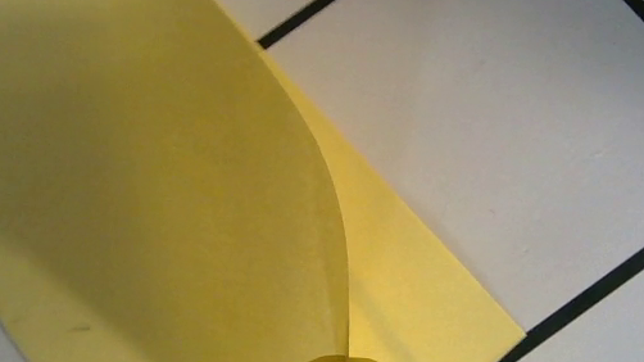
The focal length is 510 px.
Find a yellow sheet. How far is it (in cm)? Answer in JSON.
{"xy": [132, 193], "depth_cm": 13.4}
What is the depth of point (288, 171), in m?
0.13
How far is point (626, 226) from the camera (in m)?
0.12
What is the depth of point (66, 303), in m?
0.13
